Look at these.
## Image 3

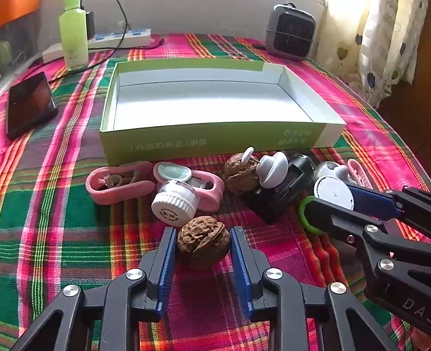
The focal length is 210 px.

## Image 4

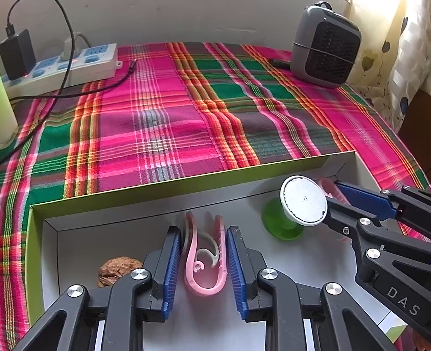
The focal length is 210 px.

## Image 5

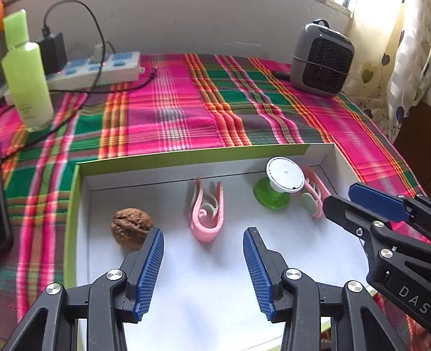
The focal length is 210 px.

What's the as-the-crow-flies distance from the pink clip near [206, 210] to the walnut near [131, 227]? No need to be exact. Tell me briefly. roughly 5 centimetres
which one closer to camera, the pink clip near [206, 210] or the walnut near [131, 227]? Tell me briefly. Should be the walnut.
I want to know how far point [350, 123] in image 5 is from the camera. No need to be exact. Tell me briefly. The depth is 32 centimetres.
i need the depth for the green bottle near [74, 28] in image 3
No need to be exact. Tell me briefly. 23 centimetres from the camera.
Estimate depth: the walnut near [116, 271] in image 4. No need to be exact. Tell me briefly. The camera is 9 centimetres from the walnut near [116, 271] in image 4.
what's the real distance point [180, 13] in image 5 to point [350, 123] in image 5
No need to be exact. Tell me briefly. Roughly 42 centimetres in a straight line.
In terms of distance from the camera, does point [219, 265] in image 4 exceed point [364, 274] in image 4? Yep.
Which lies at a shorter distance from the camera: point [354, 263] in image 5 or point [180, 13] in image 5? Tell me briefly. The nearer one is point [354, 263] in image 5.
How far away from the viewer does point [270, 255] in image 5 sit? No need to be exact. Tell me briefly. It's 9 centimetres away.
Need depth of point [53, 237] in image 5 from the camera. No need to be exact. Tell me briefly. I'd say 13 centimetres.
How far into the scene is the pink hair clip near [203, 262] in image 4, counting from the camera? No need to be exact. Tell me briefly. Roughly 11 centimetres.
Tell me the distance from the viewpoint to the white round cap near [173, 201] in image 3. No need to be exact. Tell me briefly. The camera is 12 centimetres from the white round cap near [173, 201] in image 3.
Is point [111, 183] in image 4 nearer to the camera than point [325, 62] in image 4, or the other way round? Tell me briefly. It looks like point [111, 183] in image 4 is nearer.
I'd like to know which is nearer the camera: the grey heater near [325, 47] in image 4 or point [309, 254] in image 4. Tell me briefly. Point [309, 254] in image 4 sits closer.
